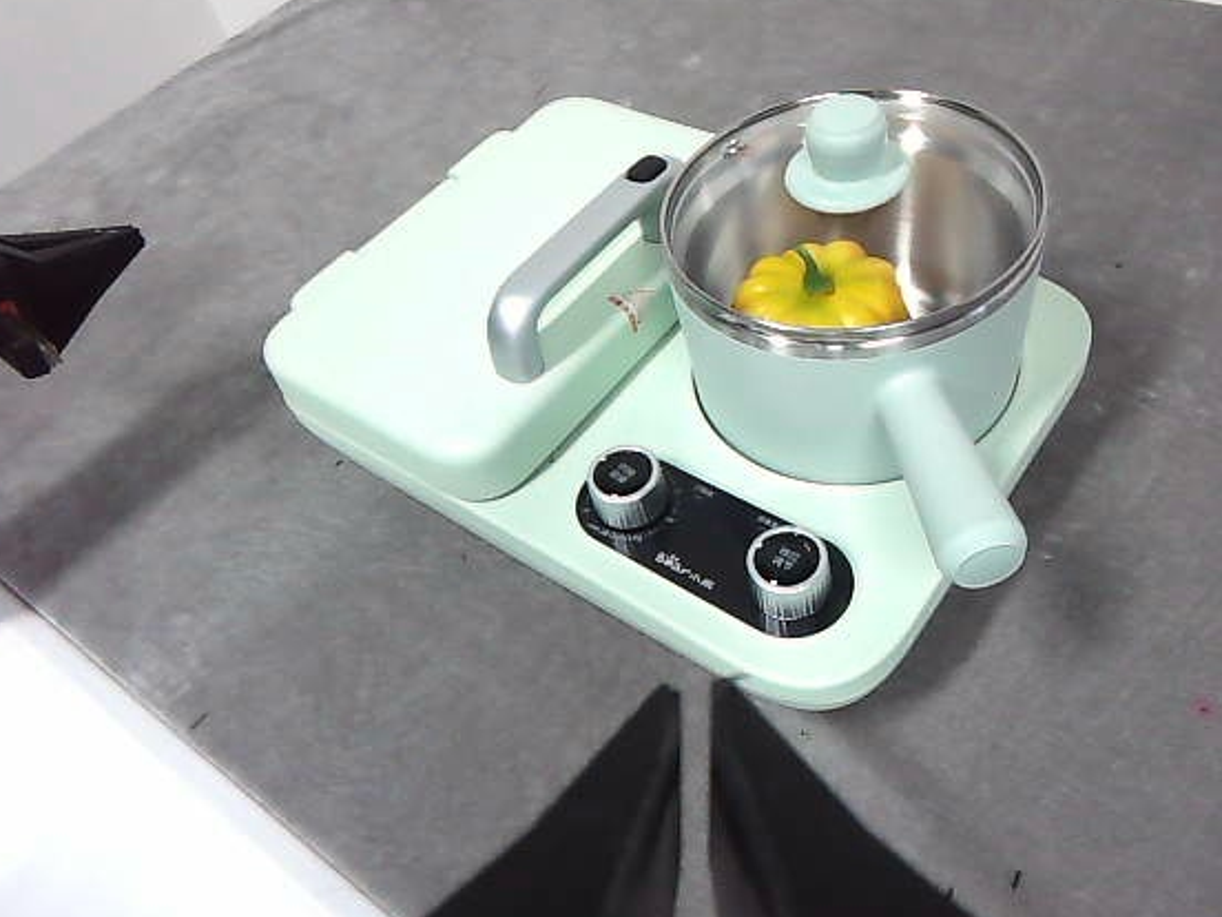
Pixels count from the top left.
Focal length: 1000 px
Could a parallel gripper set to 26 cm close around the lid at (910,176)?
1. Yes 2. No
-> 1.
how long is the thing, the lid at (910,176)
1. 15 cm 2. 27 cm
-> 1.
What is the distance between the camera and the lid at (910,176)?
1. 42 cm 2. 27 cm
-> 1.
